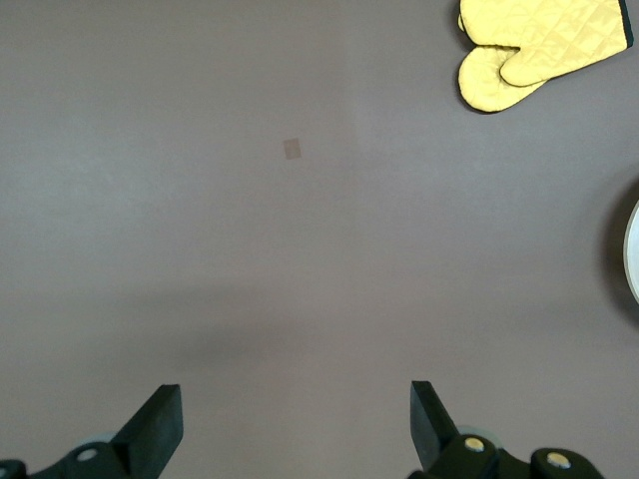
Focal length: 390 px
The picture puts the mitt at (539,45) at a depth of 22 inches.
The picture puts pixel (362,359) at a depth of 25 inches.
The picture puts pixel (323,204) at a depth of 24 inches.
The picture puts pixel (31,307) at a depth of 25 inches.
The picture puts pixel (373,277) at a depth of 24 inches.
The picture puts pixel (58,406) at a depth of 25 inches.
distance from pixel (323,204) to the mitt at (539,45) is roughly 15 inches
